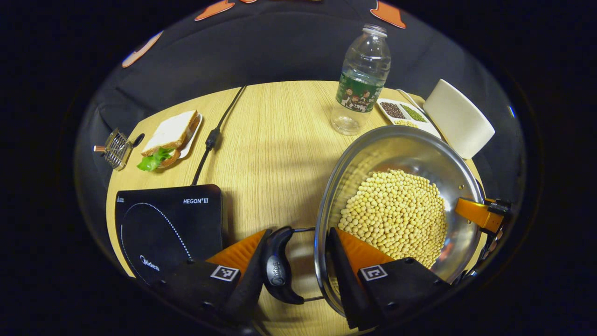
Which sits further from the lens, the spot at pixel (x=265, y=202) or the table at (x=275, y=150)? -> the table at (x=275, y=150)
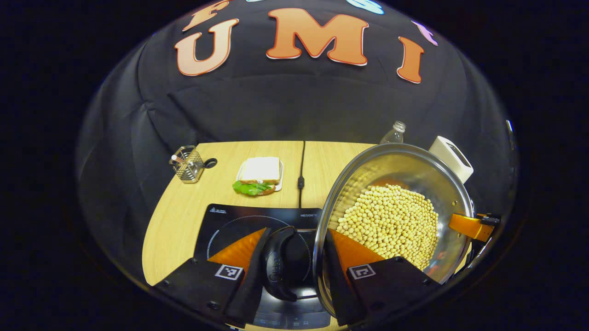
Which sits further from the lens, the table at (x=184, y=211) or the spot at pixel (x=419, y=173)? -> the table at (x=184, y=211)
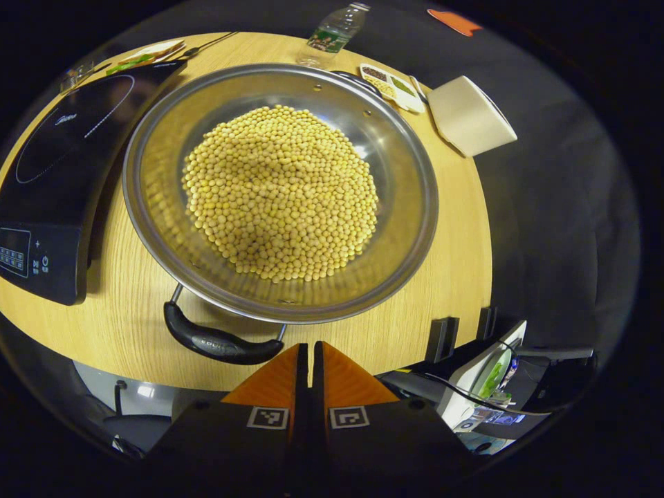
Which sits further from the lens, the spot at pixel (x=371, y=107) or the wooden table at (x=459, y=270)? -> the wooden table at (x=459, y=270)
